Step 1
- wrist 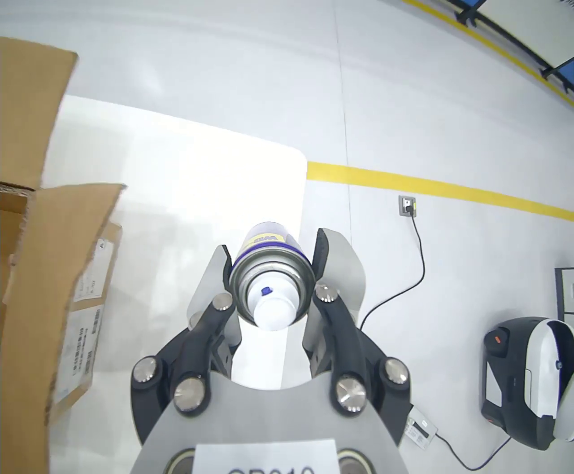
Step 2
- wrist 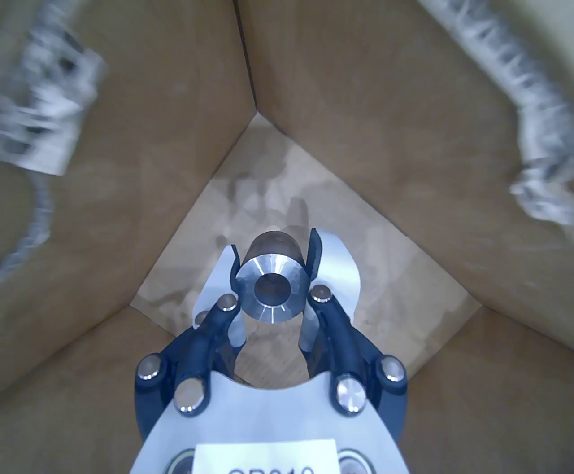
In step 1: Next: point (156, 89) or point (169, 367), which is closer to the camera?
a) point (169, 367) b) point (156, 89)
a
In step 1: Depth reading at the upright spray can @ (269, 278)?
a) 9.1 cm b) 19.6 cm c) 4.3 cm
a
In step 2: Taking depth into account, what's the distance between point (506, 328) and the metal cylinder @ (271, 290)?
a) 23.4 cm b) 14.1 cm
a
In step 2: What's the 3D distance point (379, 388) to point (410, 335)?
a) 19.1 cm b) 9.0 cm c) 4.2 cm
a
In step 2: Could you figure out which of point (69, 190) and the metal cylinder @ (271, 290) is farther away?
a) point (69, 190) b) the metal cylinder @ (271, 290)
b
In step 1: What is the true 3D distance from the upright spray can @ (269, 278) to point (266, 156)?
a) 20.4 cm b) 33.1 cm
b
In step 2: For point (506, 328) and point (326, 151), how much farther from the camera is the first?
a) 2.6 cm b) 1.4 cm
a
